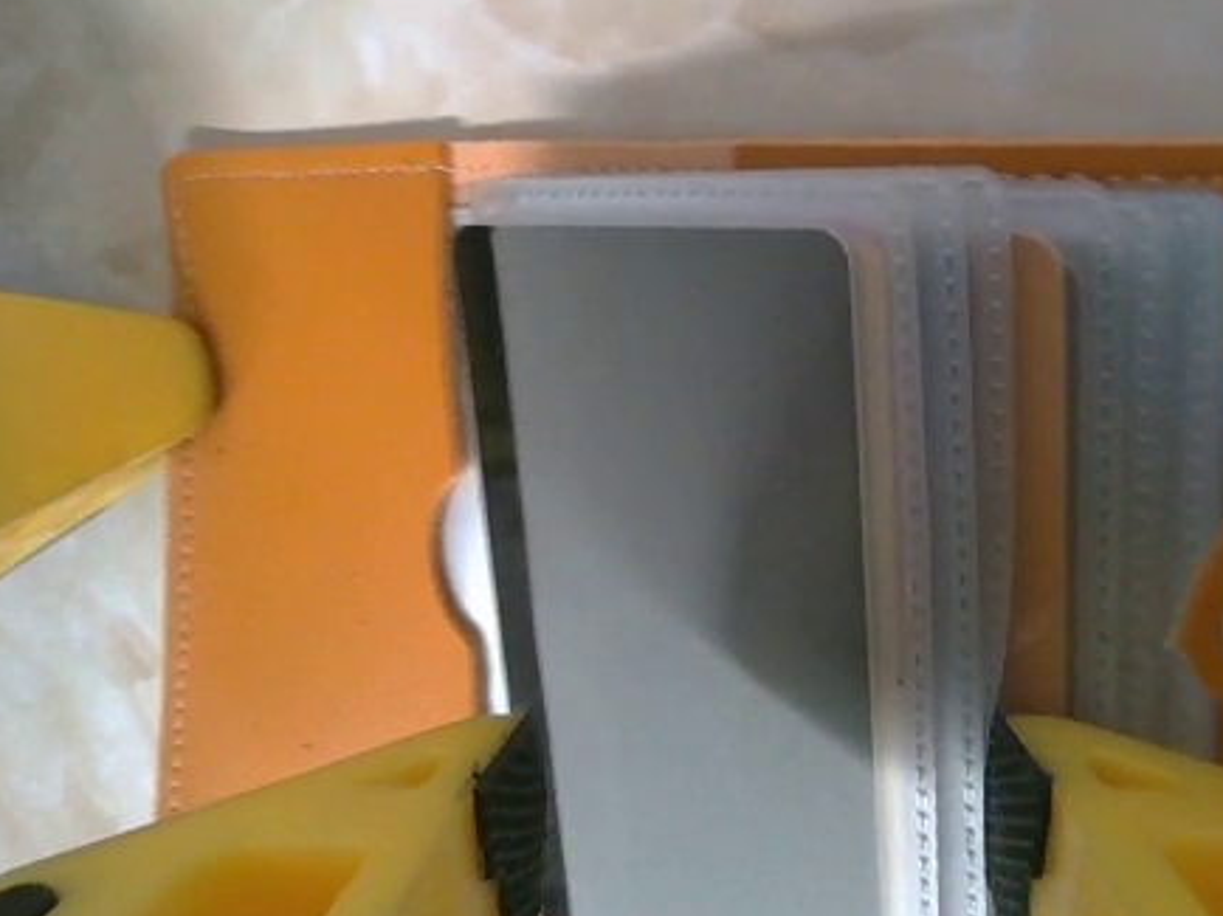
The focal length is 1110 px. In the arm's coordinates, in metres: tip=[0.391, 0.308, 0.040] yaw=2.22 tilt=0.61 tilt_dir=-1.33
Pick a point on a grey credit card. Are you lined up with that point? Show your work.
Grey credit card: pixel (688, 565)
Spot straight below the gripper: (799, 738)
Gap right in the image: about -0.013 m
Gap up in the image: about 0.013 m
Image right, in the arm's axes = (cos(yaw), sin(yaw)) = (cos(2.22), sin(2.22)) = (-0.605, 0.797)
Image up, in the arm's axes = (-sin(yaw), cos(yaw)) = (-0.797, -0.605)
Move = gap right * image right + gap up * image up = -0.013 * (-0.605, 0.797) + 0.013 * (-0.797, -0.605) = (-0.002, -0.018) m
Goal = tip + move = (0.391, 0.308) + (-0.002, -0.018) = (0.389, 0.290) m
Length of the move = sqrt((-0.002)^2 + (-0.018)^2) = 0.018 m
Lined up (within 0.02 m)? 0.018 < 0.02, so yes
